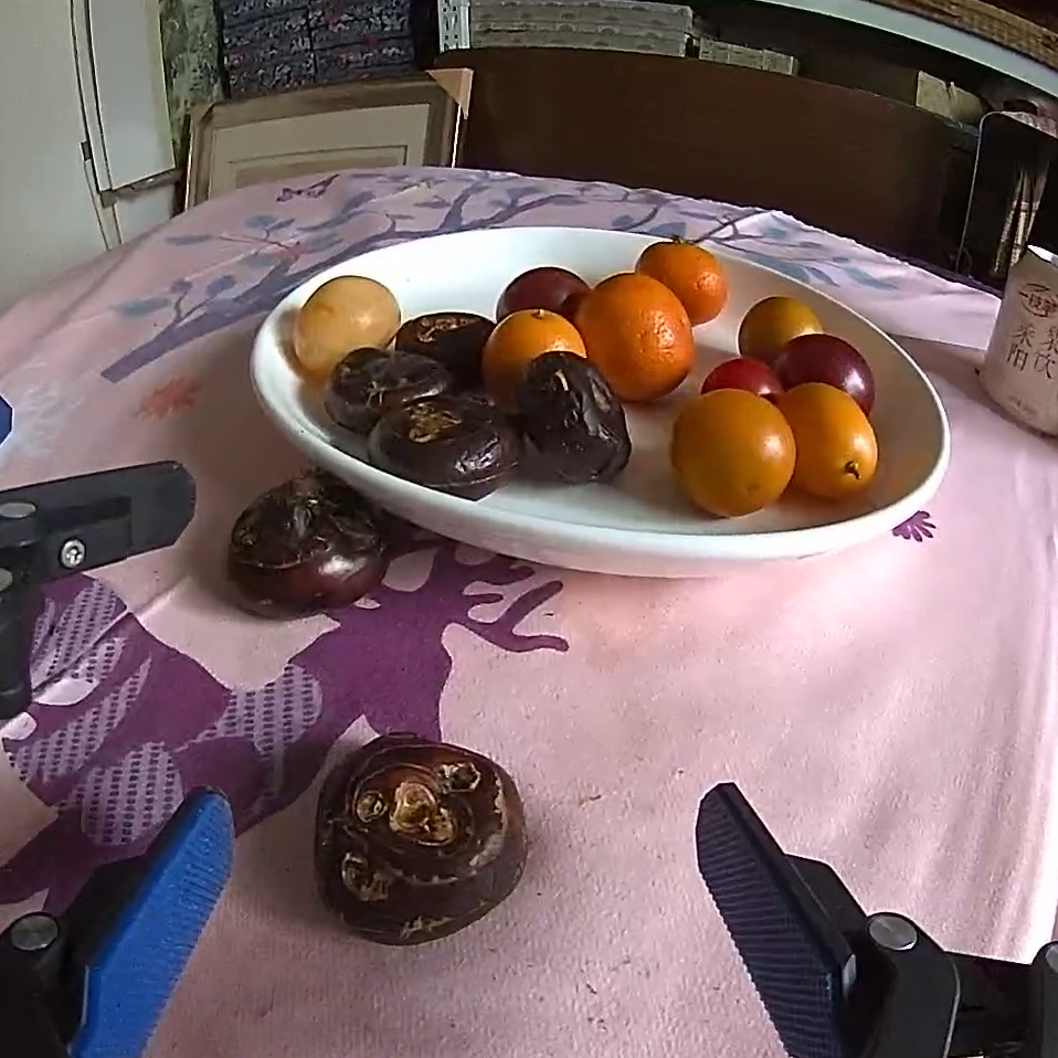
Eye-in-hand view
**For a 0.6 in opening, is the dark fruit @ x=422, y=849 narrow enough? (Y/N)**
N.

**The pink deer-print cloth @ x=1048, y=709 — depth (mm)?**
About 144 mm from the camera.

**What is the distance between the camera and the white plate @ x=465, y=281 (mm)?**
Roughly 303 mm.

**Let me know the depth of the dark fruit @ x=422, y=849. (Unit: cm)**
That's 11.5 cm.

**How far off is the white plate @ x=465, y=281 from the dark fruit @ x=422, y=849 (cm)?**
27.6 cm

